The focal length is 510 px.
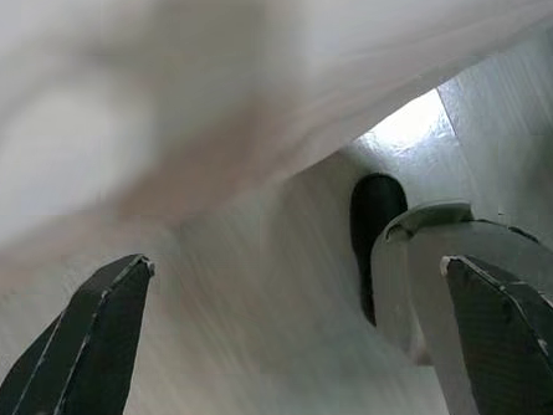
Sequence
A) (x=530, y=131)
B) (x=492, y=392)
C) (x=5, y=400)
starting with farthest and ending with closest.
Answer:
(x=530, y=131) > (x=492, y=392) > (x=5, y=400)

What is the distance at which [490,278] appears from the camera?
100 mm

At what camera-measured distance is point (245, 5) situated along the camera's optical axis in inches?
7.14

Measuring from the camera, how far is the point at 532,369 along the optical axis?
0.08 metres

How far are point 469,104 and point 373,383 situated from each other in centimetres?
39.6

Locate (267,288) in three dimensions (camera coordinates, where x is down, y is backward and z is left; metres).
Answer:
(0.110, -0.688, 0.012)

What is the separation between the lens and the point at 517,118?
62.0cm

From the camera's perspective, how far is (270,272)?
681 millimetres

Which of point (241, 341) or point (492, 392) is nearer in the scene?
point (492, 392)

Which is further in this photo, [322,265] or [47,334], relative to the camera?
[322,265]

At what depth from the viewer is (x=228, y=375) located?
72.3 centimetres

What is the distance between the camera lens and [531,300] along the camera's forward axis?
0.305ft

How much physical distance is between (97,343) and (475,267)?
7.6 centimetres

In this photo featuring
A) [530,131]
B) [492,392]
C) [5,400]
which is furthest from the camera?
[530,131]

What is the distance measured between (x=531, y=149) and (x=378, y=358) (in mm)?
338

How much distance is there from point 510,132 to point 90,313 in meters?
0.64

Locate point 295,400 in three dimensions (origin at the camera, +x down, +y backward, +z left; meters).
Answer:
(0.275, -0.728, -0.026)

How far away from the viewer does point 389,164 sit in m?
0.64

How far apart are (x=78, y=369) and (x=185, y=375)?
692mm

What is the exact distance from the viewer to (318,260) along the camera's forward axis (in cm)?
66.9

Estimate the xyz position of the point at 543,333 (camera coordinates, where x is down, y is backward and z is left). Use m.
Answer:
(0.020, -0.081, -0.042)

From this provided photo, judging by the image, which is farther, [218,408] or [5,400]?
[218,408]

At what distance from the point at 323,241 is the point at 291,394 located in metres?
0.23
